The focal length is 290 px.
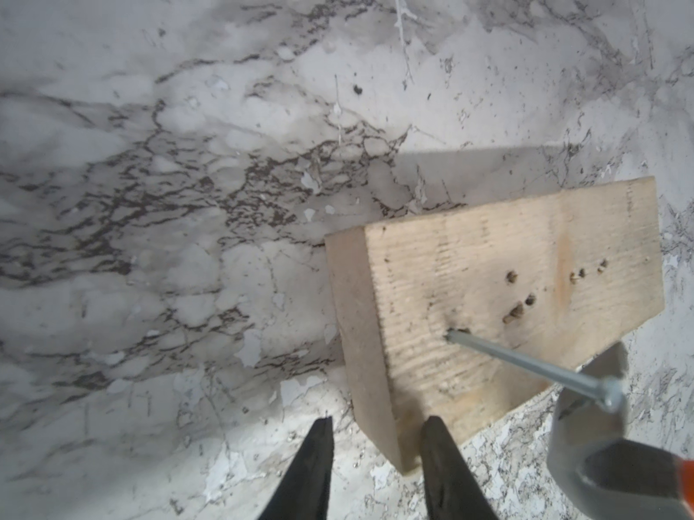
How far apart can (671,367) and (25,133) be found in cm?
45.1

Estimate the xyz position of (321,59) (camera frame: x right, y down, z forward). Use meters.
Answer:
(-0.010, -0.077, 0.122)

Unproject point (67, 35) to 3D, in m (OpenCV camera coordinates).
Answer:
(-0.081, -0.061, 0.093)

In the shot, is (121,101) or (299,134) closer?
(121,101)

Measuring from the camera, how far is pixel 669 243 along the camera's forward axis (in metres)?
0.248

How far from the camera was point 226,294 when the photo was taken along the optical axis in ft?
0.358

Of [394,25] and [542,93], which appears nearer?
[394,25]

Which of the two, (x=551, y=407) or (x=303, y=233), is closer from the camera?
(x=303, y=233)

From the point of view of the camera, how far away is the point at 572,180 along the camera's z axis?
0.189 meters

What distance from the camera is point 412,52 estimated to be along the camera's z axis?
139mm

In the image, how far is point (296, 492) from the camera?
0.065m

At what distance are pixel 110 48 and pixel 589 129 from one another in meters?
0.266

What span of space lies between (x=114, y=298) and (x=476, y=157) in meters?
0.167

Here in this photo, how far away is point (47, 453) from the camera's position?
0.092 meters

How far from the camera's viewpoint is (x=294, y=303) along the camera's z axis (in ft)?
0.388

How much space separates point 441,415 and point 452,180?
0.105m

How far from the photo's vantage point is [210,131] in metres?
0.107

